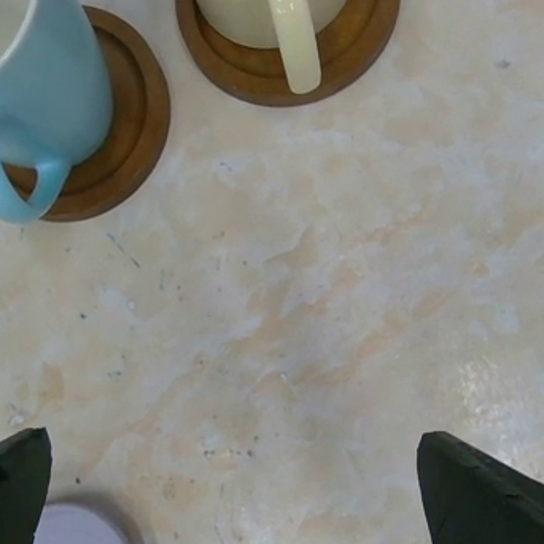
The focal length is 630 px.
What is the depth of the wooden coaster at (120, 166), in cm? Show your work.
Actual size ≈ 9.4 cm
Opposite edges: (98, 214), (134, 28)
Size in the image = √((134 - 98)² + (214 - 28)²) = 189 px
Distance from the camera = focal length · actual size / size in the image = 630 · 9.4 / 189 = 31.3 cm
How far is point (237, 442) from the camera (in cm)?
29.9
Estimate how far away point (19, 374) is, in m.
0.317
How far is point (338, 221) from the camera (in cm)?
29.7
